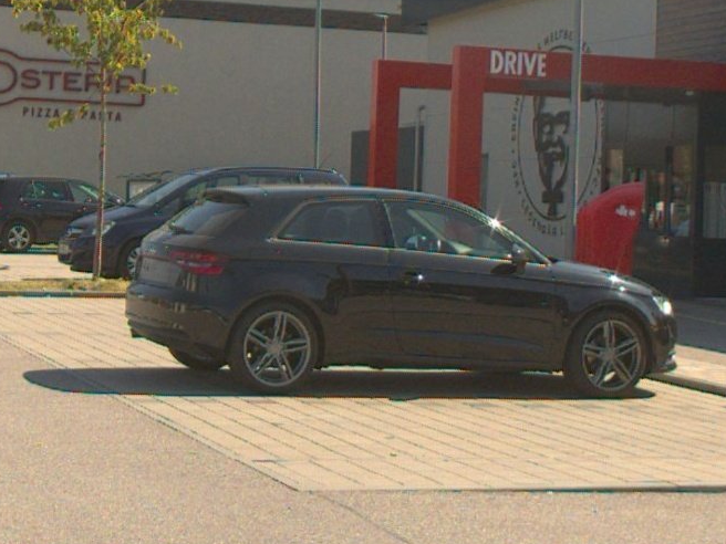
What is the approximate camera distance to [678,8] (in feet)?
102

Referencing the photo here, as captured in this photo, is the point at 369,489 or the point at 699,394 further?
the point at 699,394

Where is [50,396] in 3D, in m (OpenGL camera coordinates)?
(-2.10, -0.81, -11.98)

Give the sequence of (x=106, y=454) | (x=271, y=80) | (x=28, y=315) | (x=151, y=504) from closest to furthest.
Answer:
(x=151, y=504), (x=106, y=454), (x=28, y=315), (x=271, y=80)

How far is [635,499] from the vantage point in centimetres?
894

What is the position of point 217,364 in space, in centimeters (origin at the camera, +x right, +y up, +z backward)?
(-113, -68, -1392)

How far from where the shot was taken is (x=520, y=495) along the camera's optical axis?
882 centimetres

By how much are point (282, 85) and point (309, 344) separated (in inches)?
1538

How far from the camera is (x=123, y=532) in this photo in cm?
746

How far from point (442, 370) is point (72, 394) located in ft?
8.94

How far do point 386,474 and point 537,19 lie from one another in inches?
1081

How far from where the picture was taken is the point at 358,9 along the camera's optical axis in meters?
51.9

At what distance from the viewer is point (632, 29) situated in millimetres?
32544

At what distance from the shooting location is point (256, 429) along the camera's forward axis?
421 inches

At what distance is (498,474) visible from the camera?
9428 mm

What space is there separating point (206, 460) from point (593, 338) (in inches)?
191

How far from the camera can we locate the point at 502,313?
1307 cm

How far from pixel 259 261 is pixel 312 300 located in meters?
0.45

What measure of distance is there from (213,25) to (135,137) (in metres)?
3.80

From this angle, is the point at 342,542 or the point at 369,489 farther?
the point at 369,489

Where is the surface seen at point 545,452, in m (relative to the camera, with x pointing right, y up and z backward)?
(1.02, -0.98, -10.49)

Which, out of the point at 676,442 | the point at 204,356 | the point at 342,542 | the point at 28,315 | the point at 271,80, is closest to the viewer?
the point at 342,542
